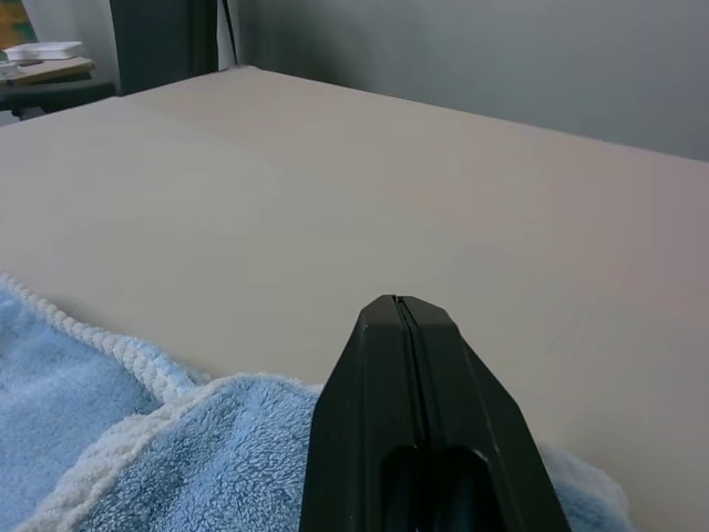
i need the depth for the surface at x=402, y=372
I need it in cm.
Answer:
The camera is 6.6 cm from the surface at x=402, y=372.
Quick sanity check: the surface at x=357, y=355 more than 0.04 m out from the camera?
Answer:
Yes
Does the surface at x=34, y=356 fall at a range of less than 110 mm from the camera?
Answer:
No
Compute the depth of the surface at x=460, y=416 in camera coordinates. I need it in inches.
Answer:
I'd say 2.4 in.
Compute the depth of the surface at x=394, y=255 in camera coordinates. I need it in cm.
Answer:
Approximately 23.3 cm.
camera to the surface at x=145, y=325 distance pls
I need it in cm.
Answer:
The camera is 19.7 cm from the surface at x=145, y=325.
